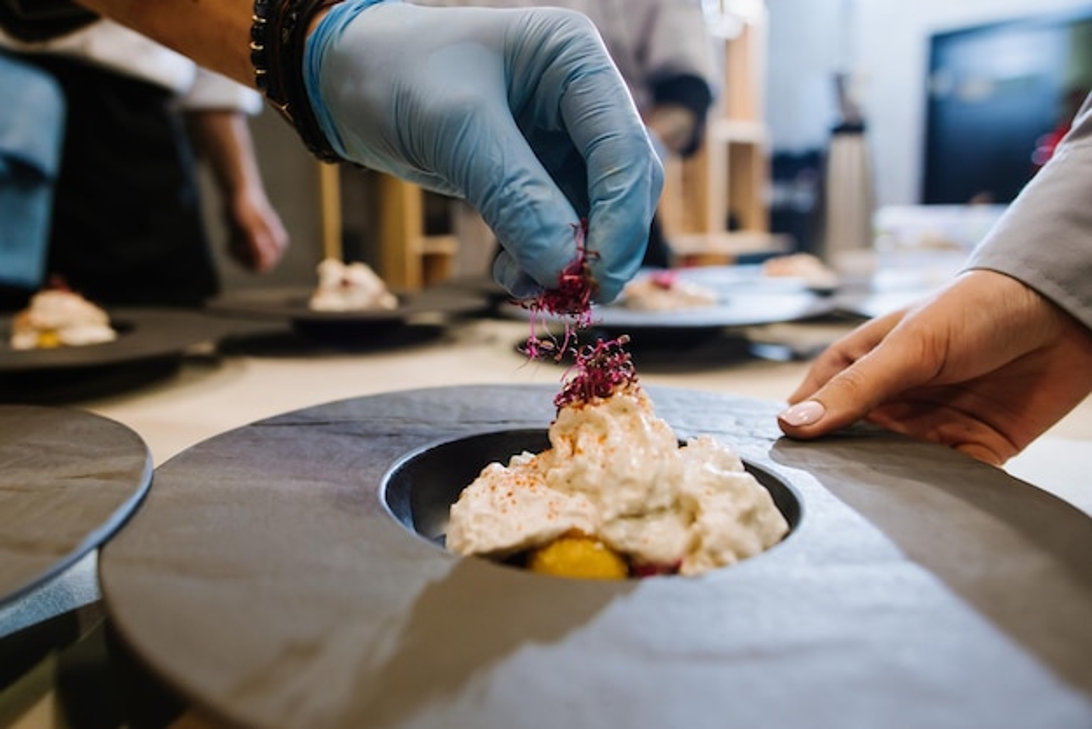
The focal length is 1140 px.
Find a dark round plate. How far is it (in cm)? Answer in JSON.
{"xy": [344, 321], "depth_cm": 106.9}
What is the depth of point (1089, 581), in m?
0.46
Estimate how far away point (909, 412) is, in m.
0.75
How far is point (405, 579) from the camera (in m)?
0.46
